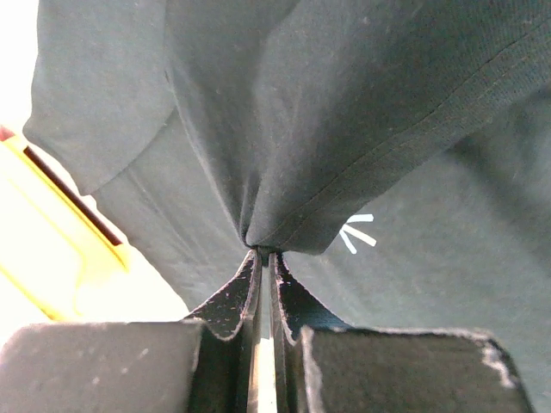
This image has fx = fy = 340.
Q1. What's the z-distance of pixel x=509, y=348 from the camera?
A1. 7.1 in

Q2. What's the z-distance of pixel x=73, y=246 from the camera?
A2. 22.5 in

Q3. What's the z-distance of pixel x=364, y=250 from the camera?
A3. 8.1 in

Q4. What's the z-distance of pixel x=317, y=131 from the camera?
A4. 5.6 in

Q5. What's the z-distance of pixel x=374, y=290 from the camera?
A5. 8.8 in

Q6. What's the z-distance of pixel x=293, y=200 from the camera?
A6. 5.7 in

